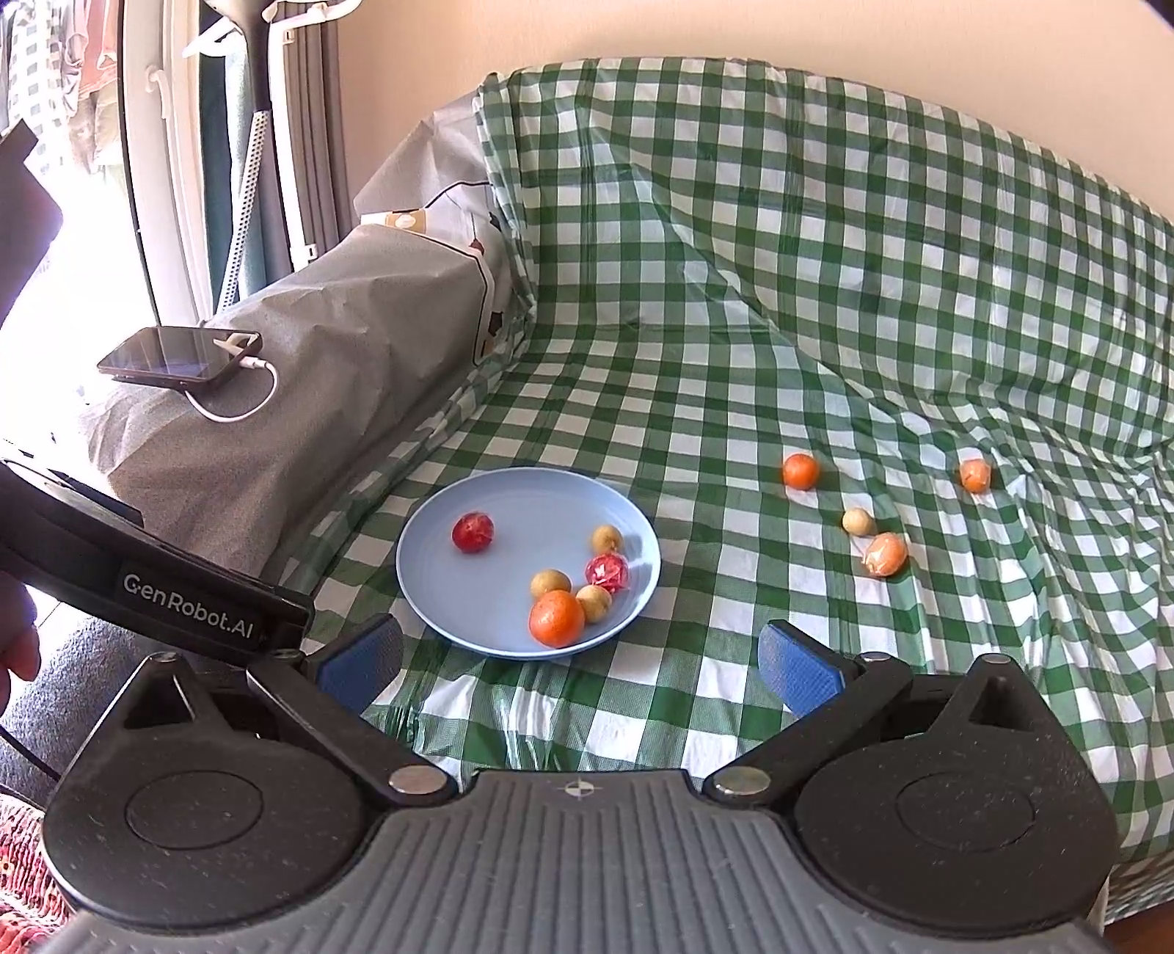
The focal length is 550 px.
If the robot picked up the green checked cloth located at <760, 263>, it would carry it to the golden-brown round fruit located at <544, 581> by moving it to the left in the frame.
In this picture, the light blue plate located at <475, 597> is positioned, with respect to the green checked cloth located at <760, 263>, to the left.
From the camera's view, relative to the phone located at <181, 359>, the light blue plate located at <475, 597> is on the right.
In image terms, the vertical direction the phone must move to reach the light blue plate located at <475, 597> is down.
toward the green checked cloth located at <760, 263>, the camera-relative depth direction for the phone: farther
In distance from the camera, the golden-brown round fruit located at <544, 581> compared with the green checked cloth located at <760, 263> is closer.
